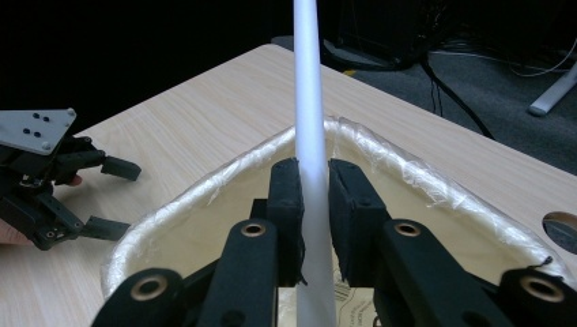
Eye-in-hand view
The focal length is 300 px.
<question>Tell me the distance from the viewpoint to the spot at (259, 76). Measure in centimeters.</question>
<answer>51.5 cm</answer>
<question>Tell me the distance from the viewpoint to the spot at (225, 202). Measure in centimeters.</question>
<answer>17.7 cm</answer>
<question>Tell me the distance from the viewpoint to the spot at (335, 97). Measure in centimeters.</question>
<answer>46.2 cm</answer>
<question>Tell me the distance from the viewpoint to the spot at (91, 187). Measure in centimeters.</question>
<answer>36.6 cm</answer>
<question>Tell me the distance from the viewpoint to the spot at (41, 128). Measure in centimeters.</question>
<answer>24.9 cm</answer>
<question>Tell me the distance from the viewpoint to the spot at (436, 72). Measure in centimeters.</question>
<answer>156.8 cm</answer>
